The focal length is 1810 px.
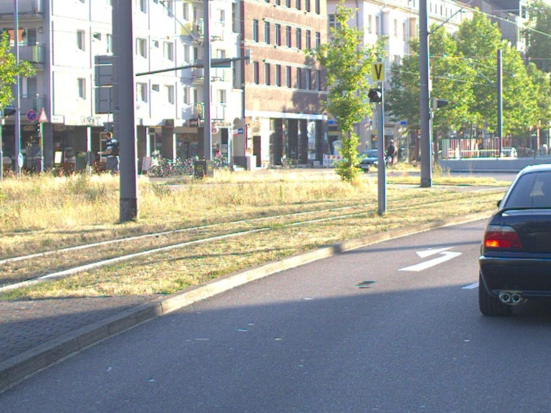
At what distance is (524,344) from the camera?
48.1ft

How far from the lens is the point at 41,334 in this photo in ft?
46.6

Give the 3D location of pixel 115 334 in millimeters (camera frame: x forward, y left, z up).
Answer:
(14110, 1241, -983)

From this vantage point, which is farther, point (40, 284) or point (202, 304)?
point (40, 284)

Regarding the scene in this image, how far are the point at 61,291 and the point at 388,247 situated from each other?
9.32 m

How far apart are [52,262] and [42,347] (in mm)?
11089

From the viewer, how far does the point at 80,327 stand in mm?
14503

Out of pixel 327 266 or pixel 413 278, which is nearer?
pixel 413 278

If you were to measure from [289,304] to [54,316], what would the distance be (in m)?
2.87

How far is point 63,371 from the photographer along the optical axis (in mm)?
12271

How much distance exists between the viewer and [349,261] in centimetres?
2440

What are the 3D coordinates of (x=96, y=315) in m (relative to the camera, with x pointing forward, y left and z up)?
(15.71, 1.54, -0.94)

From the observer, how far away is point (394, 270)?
2286 centimetres

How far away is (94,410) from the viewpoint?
1074cm

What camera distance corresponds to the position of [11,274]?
22.1m

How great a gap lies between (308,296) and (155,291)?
1828mm

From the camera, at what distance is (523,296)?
15.1m

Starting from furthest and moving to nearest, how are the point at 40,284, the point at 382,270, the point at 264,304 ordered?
the point at 382,270, the point at 40,284, the point at 264,304

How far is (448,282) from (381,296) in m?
1.92

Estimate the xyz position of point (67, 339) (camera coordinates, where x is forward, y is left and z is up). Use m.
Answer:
(13.49, 1.54, -0.99)

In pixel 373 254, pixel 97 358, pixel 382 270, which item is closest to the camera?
pixel 97 358

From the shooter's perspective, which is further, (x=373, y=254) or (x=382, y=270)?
(x=373, y=254)

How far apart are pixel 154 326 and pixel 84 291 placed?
11.1ft
